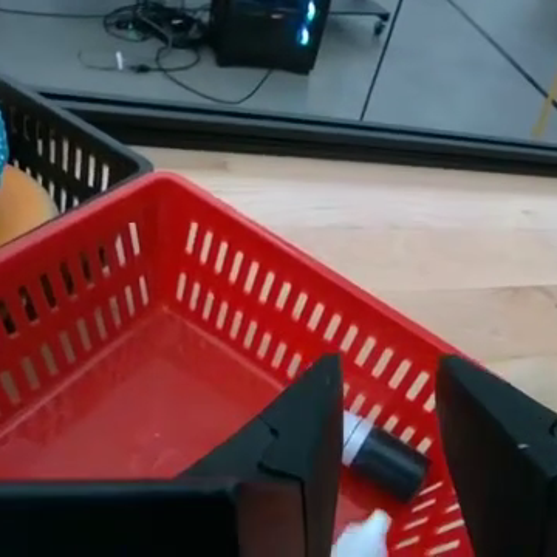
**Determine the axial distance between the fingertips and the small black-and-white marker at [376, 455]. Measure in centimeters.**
4.3

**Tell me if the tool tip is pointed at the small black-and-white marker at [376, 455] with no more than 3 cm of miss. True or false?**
False

